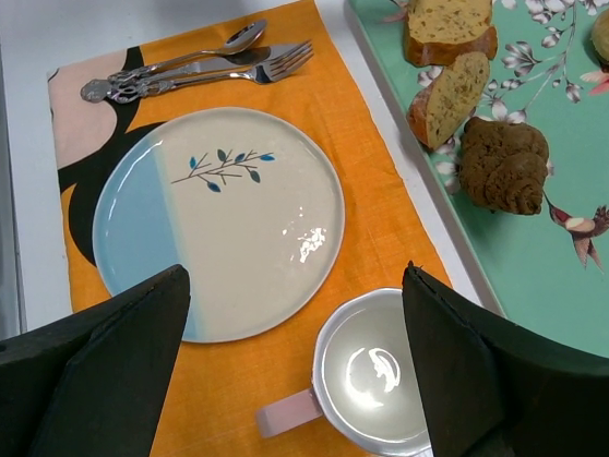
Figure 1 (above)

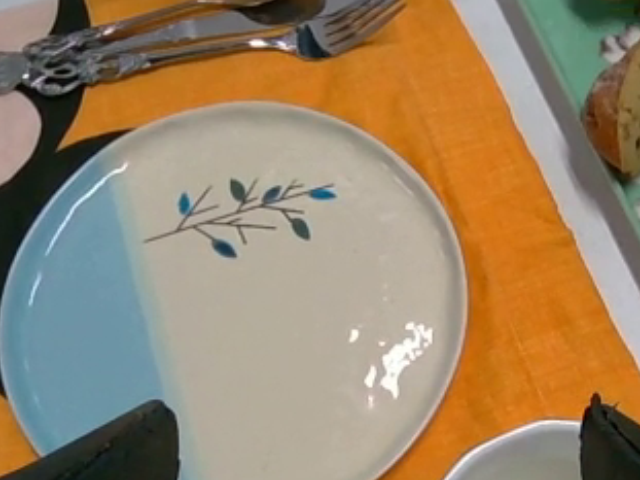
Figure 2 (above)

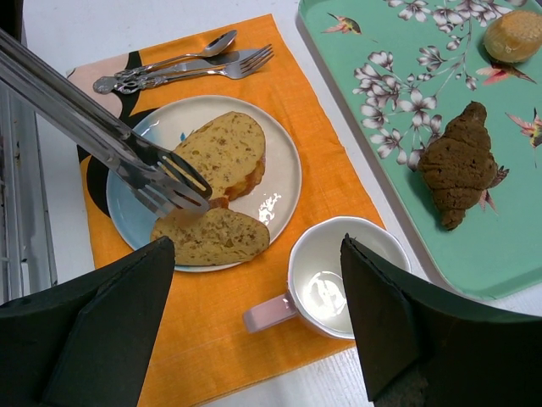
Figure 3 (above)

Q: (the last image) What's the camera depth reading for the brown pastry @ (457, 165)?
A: 31.9 cm
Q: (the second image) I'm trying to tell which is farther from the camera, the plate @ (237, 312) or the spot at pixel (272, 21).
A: the spot at pixel (272, 21)
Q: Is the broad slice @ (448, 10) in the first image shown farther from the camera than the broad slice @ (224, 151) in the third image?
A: yes
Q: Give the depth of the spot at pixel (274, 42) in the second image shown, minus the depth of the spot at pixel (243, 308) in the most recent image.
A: 13.4 cm
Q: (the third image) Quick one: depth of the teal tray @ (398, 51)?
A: 43.3 cm
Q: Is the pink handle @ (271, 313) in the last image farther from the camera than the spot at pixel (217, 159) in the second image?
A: no
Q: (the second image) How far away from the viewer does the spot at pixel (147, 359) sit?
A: 36.2 cm
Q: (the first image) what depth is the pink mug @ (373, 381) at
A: 30.3 cm
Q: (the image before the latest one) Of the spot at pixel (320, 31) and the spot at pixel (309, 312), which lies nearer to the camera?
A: the spot at pixel (309, 312)
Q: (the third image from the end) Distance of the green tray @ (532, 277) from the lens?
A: 33.7 cm
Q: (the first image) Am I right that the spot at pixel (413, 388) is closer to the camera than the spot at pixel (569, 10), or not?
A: yes
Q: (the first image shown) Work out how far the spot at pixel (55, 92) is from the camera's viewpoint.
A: 42.7 cm
